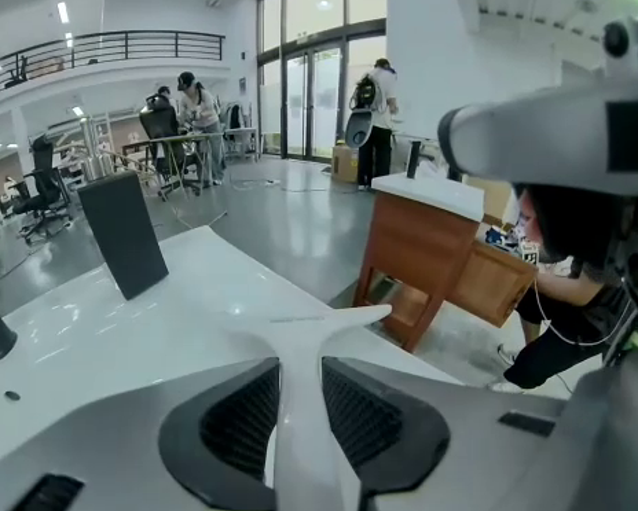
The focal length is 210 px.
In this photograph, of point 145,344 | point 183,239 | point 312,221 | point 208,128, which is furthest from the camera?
point 208,128

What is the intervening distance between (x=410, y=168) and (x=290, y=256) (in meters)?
0.81

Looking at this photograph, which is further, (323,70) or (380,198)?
(323,70)

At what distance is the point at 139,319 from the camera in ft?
0.51

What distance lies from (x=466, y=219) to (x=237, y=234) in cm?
133.8

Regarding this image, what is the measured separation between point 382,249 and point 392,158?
2.27 metres

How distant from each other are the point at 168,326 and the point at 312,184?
2.65 meters

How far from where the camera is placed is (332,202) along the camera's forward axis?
2.13 meters

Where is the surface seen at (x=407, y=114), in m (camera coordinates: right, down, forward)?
(1.251, -1.924, 2.454)

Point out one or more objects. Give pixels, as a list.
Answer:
- squeegee (314, 383)

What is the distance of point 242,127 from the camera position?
13.270 ft

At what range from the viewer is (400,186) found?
741 millimetres

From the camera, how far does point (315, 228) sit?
1.60 m

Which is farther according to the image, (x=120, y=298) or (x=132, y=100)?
(x=132, y=100)

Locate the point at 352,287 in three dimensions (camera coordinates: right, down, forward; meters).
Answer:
(0.184, 0.175, 1.114)

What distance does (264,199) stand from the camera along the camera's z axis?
203.2 cm

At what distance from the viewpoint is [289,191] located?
2.32 meters

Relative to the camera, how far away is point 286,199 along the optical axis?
6.836ft
